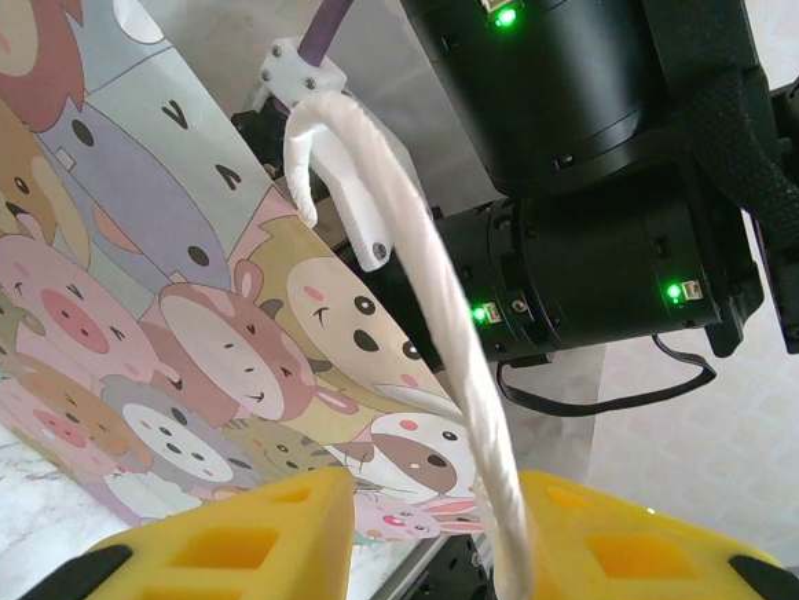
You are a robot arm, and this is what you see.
**Question:** Is the bag at pixel (168, 330) right of the gripper or left of it? Answer in a sentence.
**Answer:** The lateral correction needed for the bag at pixel (168, 330) is to the left.

**Question:** How much approach distance remains between the fingertips and the bag at pixel (168, 330), in centimetres? Answer in a sentence.
**Answer:** In the gripper's forward direction, the gap from the tips to the bag at pixel (168, 330) measures 6.7cm.

